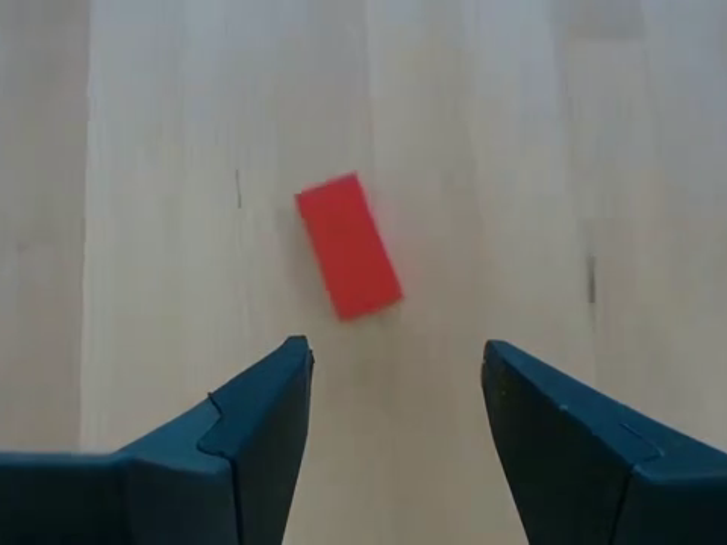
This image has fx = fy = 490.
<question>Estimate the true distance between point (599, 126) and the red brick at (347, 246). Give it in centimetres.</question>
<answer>14.3</answer>
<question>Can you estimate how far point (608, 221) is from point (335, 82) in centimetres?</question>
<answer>15.2</answer>
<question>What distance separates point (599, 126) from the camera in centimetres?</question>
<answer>25.0</answer>
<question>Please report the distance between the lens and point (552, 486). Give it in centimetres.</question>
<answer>7.6</answer>
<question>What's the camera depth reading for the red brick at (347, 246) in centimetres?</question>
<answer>22.5</answer>
